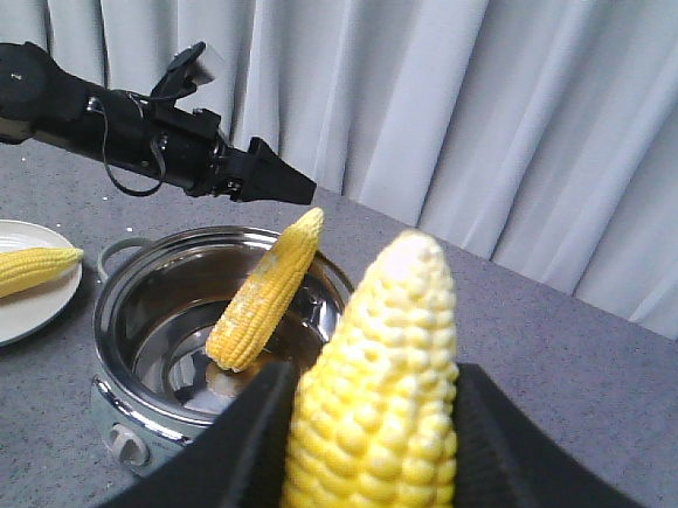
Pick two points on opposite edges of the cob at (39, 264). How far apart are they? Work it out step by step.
True size: about 3.9 cm
Edge pixels: (37, 248), (43, 282)
Size in pixels = sqrt((43 - 37)^2 + (282 - 248)^2) = 35 px
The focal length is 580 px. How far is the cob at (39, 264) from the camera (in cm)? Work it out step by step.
Depth = focal length * true size / size in pixels = 580 * 3.9 / 35 = 64.6 cm
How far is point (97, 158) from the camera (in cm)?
44.7
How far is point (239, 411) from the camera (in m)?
0.095
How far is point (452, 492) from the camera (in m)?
0.104
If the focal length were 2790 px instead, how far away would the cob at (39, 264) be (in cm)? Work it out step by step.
Depth = focal length * true size / size in pixels = 2790 * 3.9 / 35 = 310.9 cm
